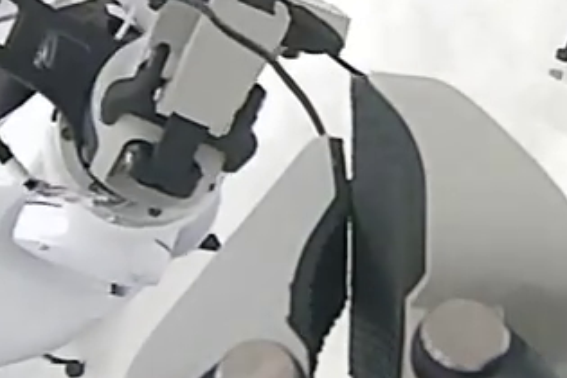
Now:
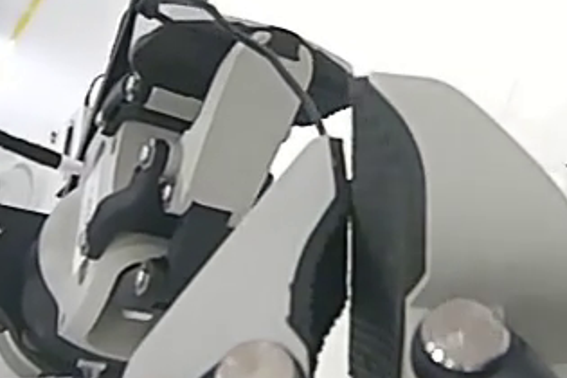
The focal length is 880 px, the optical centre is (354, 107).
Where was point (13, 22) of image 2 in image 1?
out of view
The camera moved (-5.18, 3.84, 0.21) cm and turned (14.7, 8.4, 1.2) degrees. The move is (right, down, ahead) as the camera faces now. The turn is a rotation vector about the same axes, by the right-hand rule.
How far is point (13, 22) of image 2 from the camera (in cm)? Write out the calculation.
In image 1: out of view, so can't triangulate
Depth by eye ≈ 351.2 cm
